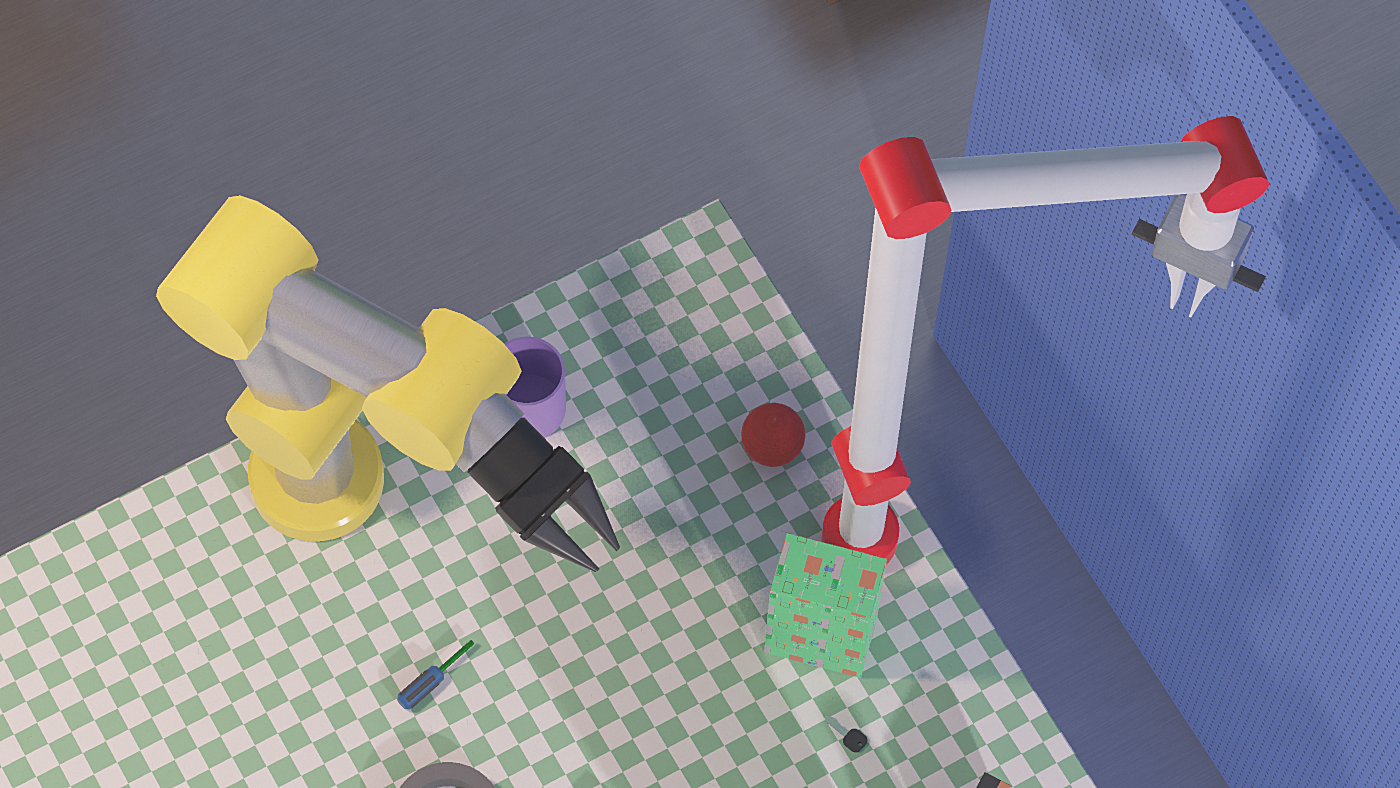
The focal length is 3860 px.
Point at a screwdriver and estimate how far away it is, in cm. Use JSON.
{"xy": [427, 681], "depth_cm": 384.0}
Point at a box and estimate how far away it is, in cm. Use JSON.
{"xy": [824, 605], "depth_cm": 372.6}
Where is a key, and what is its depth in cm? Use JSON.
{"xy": [848, 735], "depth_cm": 384.3}
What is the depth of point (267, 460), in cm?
379.3
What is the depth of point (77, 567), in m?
3.90
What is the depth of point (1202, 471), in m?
4.14
